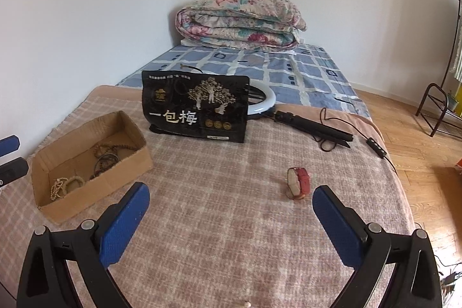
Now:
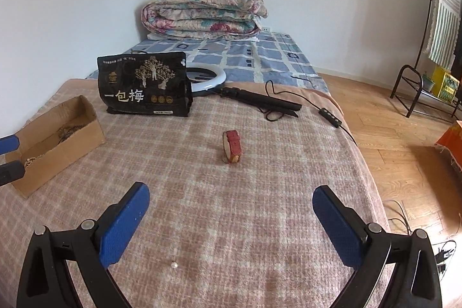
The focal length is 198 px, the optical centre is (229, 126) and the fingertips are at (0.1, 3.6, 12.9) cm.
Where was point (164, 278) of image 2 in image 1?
out of view
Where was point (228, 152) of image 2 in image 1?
[294, 188]
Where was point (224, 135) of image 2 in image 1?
[292, 171]
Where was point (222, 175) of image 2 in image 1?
[288, 212]
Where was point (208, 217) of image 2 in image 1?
[278, 256]
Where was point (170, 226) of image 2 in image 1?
[241, 267]
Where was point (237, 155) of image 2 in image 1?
[305, 194]
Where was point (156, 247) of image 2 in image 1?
[228, 289]
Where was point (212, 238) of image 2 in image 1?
[283, 276]
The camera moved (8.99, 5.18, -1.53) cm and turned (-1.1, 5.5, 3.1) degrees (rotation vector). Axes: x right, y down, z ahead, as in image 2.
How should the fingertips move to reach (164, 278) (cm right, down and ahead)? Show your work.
Same point in image 1: out of view, so can't triangulate
Estimated depth: about 18.4 cm
Right of the camera: about -8.1 cm
Down from the camera: about 19.3 cm
Offset = (right, down, depth) - fingertips = (-8.1, 19.3, 18.4) - (0.1, 3.6, 12.9) = (-8.2, 15.7, 5.5) cm
Between the fingers? no
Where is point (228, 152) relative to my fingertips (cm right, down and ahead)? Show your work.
Same point in image 1: (294, 188)
Lens distortion: too large to triangulate
Estimated depth: about 35.3 cm
Right of the camera = (x - centre x) * depth / focal length = (228 - 229) * 35.3 / 198 = -0.2 cm
Down from the camera = (y - centre y) * depth / focal length = (152 - 126) * 35.3 / 198 = 4.6 cm
Offset = (right, down, depth) - fingertips = (-0.2, 4.6, 35.3) - (0.1, 3.6, 12.9) = (-0.3, 1.0, 22.4) cm
Between the fingers? no
